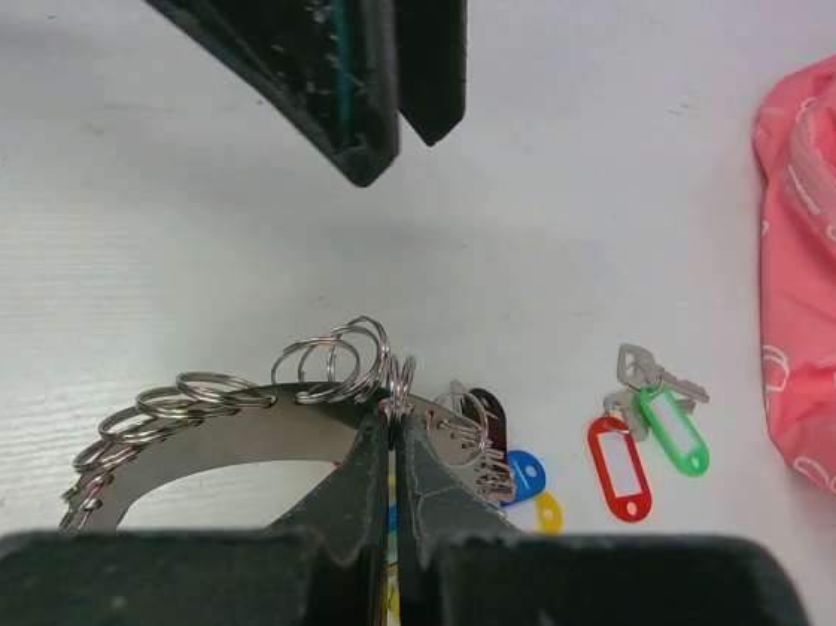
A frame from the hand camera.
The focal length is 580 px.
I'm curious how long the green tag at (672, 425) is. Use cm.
4.8cm
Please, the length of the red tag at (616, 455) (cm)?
4.8cm
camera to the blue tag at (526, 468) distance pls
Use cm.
25.4cm
